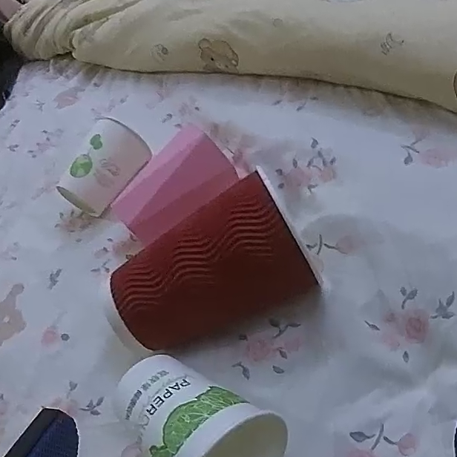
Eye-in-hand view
With respect to the picture, does the red ribbed cup seen at 230,262 head down or up to reach the pink-patterned cup seen at 188,171?
Up.
Is the red ribbed cup seen at 230,262 narrow enough to fit between fingers with a 0.1m opening? (yes/no)
Yes.
